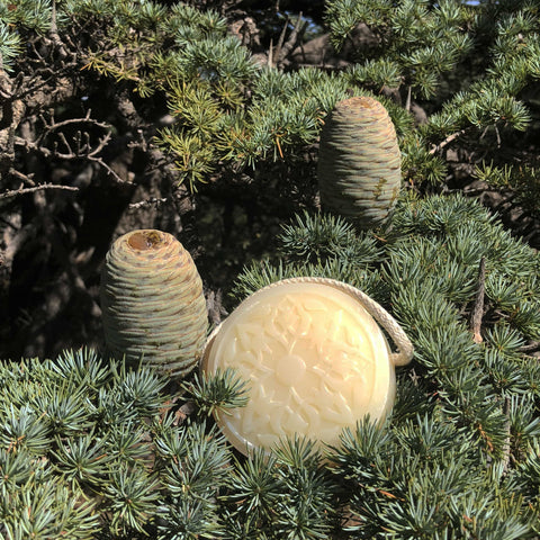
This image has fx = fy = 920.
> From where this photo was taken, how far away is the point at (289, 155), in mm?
643
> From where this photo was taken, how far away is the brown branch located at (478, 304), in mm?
500
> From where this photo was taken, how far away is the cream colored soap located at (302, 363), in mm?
465
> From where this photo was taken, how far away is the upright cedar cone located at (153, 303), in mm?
467
